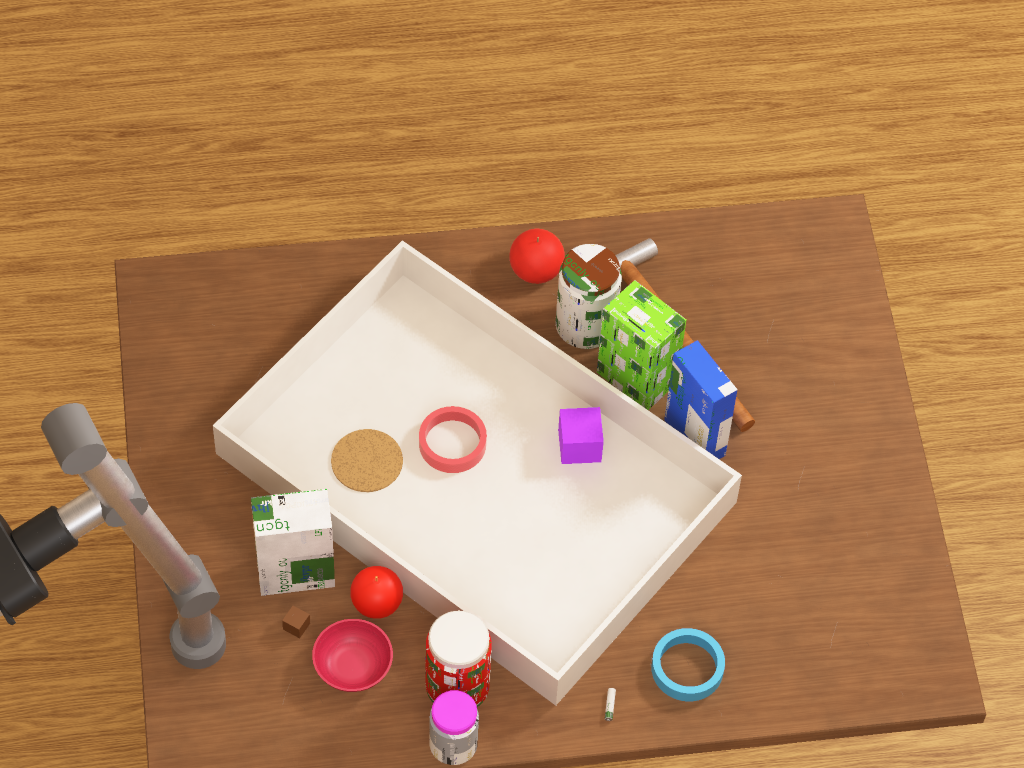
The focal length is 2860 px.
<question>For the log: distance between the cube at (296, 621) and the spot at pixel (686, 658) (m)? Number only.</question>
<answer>0.5</answer>
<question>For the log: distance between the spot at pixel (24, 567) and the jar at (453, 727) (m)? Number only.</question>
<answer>0.6</answer>
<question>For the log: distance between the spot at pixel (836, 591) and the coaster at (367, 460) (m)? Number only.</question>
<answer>0.7</answer>
